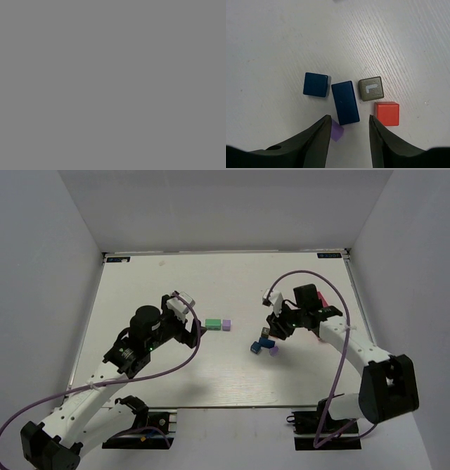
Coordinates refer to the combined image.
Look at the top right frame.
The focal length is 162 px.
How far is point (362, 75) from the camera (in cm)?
23.8
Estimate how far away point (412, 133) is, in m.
0.247
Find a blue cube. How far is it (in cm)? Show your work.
Pixel: (316, 84)
Endpoints: (315, 96), (318, 73)
Span in pixels = sqrt((318 - 315)^2 + (96 - 73)^2) = 23 px
Real span ≈ 3.0 cm
Depth = focal length * real span / span in pixels = 162 * 3.0 / 23 = 21.1 cm
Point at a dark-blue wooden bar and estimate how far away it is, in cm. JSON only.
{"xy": [345, 102], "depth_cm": 22.8}
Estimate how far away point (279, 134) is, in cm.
24.8
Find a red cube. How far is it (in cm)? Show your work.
Pixel: (386, 113)
Endpoints: (375, 113), (399, 113)
Span in pixels = 399 - 375 = 24 px
Real span ≈ 3.2 cm
Depth = focal length * real span / span in pixels = 162 * 3.2 / 24 = 21.6 cm
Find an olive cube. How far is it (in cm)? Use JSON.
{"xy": [372, 88], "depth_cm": 21.1}
